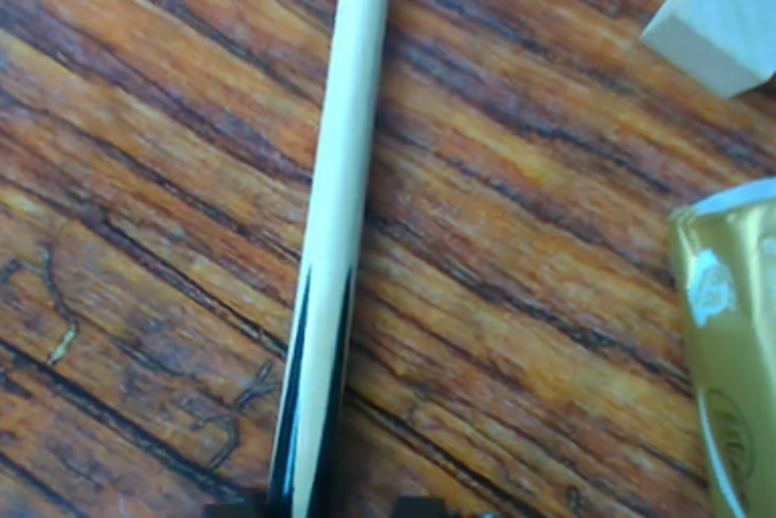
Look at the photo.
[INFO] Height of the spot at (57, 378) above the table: 0.000 meters
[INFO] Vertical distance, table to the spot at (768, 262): 0.051 meters
